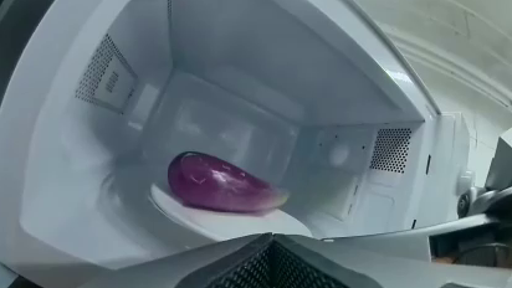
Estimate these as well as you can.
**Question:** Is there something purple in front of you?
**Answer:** Yes, there is a shiny purple eggplant.

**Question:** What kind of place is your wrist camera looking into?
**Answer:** It is looking into the white interior of an open microwave.

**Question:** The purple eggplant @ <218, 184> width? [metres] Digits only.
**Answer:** 0.039

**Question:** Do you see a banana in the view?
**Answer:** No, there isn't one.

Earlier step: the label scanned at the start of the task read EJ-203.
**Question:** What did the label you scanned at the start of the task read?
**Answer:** EJ-203

